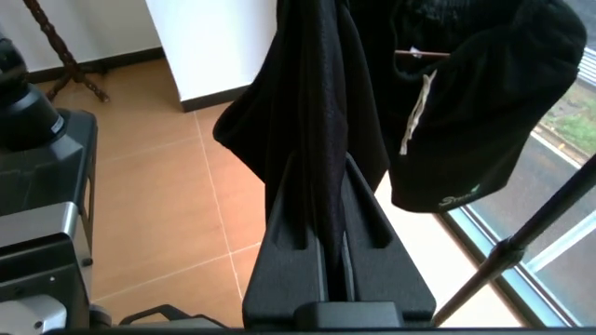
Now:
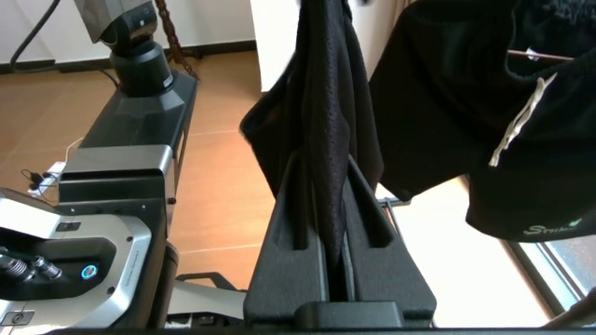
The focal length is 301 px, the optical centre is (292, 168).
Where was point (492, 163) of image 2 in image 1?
[402, 152]
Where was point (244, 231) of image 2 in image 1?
[188, 251]
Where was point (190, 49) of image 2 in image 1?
[90, 65]
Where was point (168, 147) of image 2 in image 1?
[70, 204]
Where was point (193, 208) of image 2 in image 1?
[127, 240]
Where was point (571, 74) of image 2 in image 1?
[448, 69]
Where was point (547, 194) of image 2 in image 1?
[450, 170]
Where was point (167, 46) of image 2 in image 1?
[60, 64]
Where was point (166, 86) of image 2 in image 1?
[56, 131]
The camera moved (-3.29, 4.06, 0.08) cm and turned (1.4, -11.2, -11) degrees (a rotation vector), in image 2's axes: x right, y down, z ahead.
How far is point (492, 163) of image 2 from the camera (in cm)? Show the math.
Same point in image 1: (402, 152)
Lens distortion: small
Corrected for the turn = (402, 152) rotated by (-1.4, 11.2, 11) degrees = (475, 188)
Parallax in y = 188 - 163 = 25 px
Pixels from centre = 188 - 168 = 20 px
Depth = (focal length * move down - pixels from centre * move ahead) / parallax = (301 * 4.06 - 20 * 0.08) / 25 = (1222.06 - 1.6) / 25 = 1220.46 / 25 = 48.8 cm
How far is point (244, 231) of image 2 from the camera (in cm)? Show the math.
Same point in image 1: (188, 251)
Lens distortion: small
Corrected for the turn = (188, 251) rotated by (-1.4, 11.2, 11) degrees = (236, 240)
Parallax in y = 240 - 231 = 9 px, too small to triangulate
Depth by eye ≈ 128.9 cm
